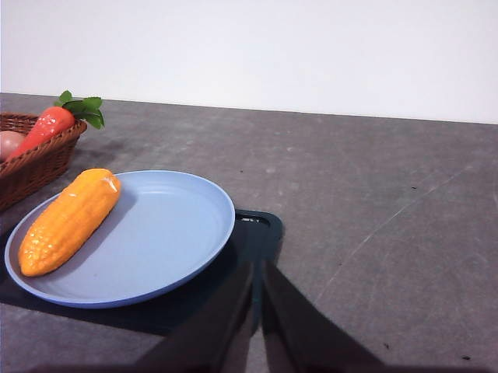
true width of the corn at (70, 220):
4.4 centimeters
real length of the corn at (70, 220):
12.8 centimeters
